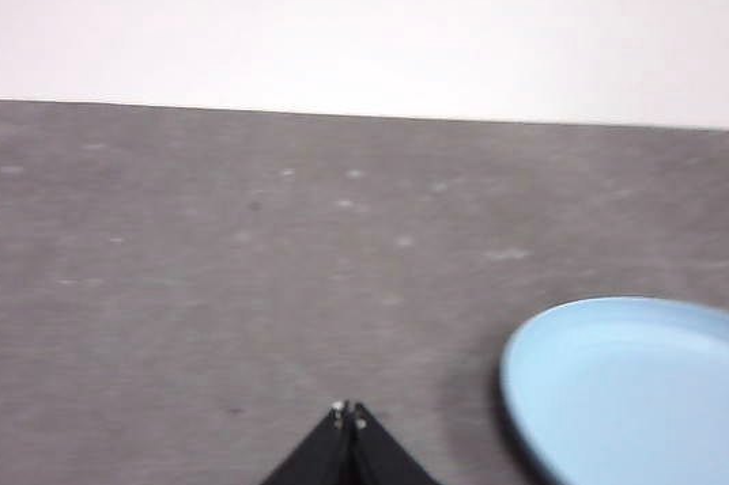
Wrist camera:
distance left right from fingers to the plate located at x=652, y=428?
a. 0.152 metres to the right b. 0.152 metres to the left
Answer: a
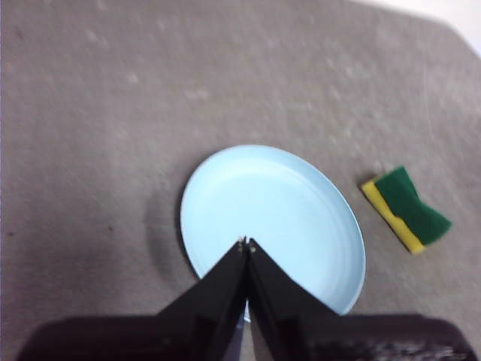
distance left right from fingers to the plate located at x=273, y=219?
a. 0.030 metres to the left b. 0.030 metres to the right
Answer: b
